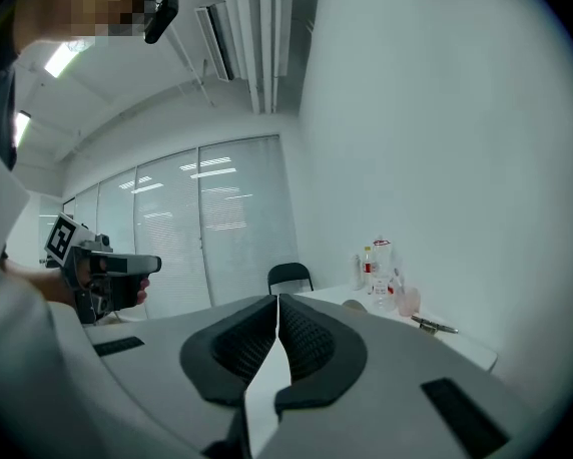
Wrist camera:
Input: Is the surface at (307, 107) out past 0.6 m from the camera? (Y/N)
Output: Y.
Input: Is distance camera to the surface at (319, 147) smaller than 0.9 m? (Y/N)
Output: N.
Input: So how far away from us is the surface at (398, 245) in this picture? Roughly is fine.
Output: 0.5 m.
